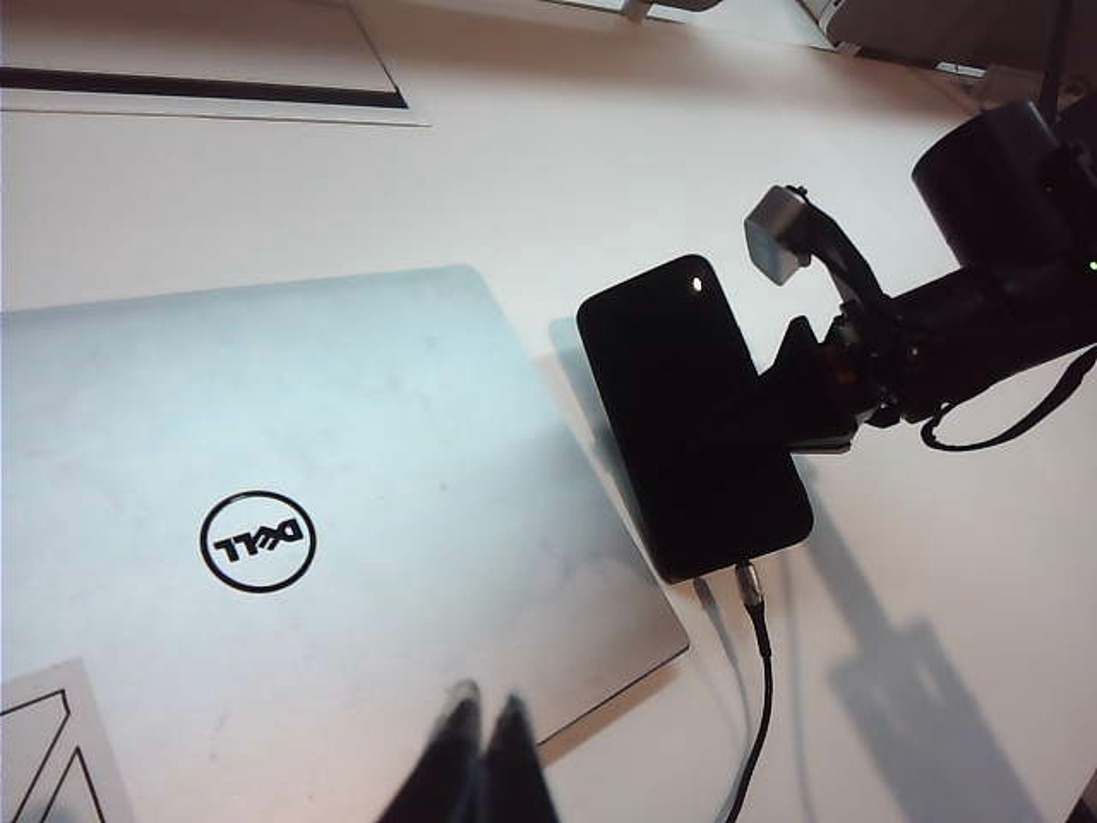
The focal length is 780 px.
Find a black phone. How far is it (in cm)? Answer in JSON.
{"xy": [722, 498], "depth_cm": 39.0}
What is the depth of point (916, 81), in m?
1.10
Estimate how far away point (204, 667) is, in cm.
25.8
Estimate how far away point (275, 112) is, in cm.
43.9
